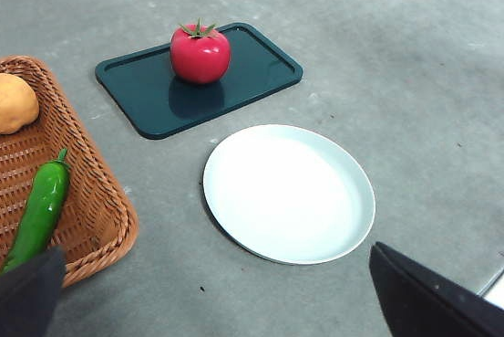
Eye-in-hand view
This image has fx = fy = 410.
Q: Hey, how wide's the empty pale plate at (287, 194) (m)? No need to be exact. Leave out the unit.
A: 0.19
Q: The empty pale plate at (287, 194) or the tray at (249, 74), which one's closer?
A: empty pale plate
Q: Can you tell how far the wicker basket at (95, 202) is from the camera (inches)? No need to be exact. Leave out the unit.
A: 15
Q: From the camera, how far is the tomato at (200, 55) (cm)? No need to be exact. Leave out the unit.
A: 52
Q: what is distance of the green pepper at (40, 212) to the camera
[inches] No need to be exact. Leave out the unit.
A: 15
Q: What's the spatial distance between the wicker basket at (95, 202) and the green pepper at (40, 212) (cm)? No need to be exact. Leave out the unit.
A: 5
